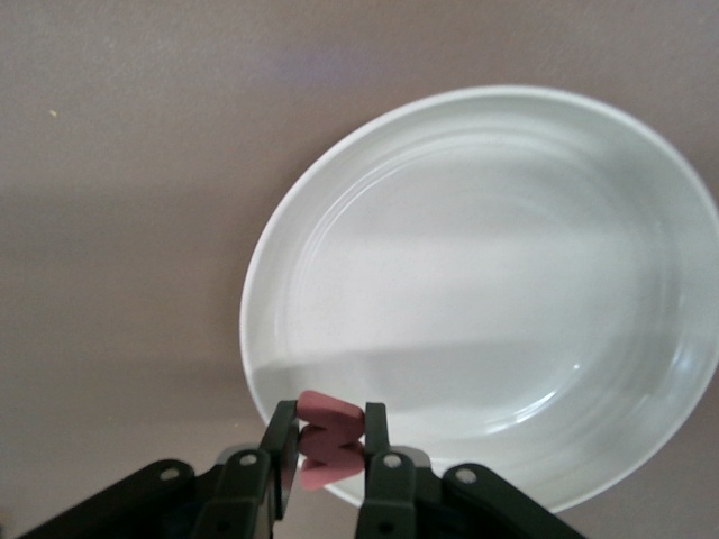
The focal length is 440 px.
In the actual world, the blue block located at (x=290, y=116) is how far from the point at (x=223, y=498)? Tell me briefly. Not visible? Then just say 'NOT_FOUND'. NOT_FOUND
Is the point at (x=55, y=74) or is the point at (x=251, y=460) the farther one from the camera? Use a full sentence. Between the point at (x=55, y=74) and the point at (x=251, y=460), the greater distance from the camera belongs to the point at (x=55, y=74).
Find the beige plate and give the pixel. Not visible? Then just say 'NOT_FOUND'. (x=472, y=280)
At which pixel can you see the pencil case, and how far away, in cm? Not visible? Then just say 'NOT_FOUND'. NOT_FOUND
